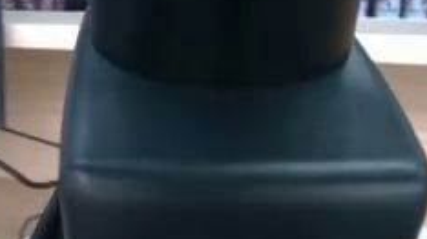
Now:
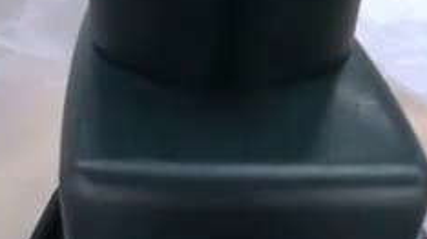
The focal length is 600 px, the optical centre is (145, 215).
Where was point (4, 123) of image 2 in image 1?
out of view
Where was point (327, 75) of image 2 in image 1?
on the gripper
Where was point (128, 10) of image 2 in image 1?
on the gripper
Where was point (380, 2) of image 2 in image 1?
out of view
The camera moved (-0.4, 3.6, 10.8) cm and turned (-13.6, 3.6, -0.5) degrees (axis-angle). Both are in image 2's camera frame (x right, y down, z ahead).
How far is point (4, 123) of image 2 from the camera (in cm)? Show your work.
Same point in image 1: out of view, so can't triangulate
Depth ~ 15.7 cm
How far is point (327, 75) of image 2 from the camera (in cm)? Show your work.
Same point in image 1: it moves with the camera, so can't triangulate
Depth ~ 6.5 cm
